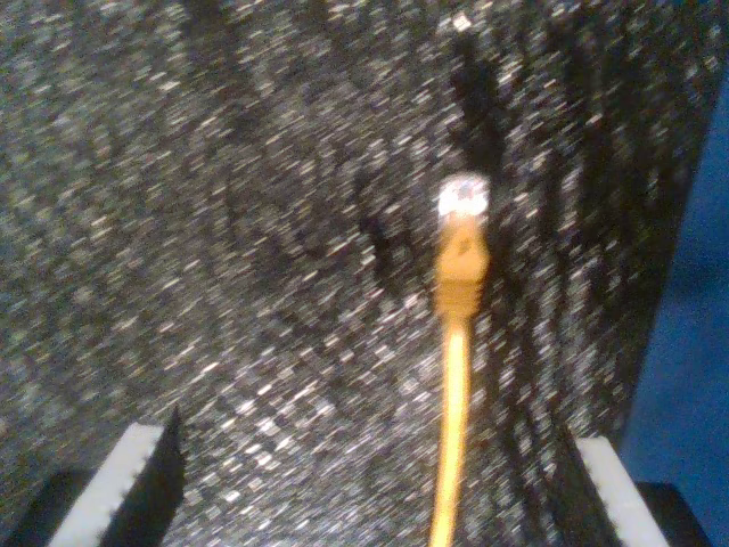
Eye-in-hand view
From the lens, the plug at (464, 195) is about 20.2 centimetres away.
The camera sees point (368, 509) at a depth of 23.6 centimetres.
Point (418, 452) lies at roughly 23.0 centimetres from the camera.
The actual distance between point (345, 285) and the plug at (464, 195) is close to 4.4 centimetres.
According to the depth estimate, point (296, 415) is 22.3 centimetres from the camera.
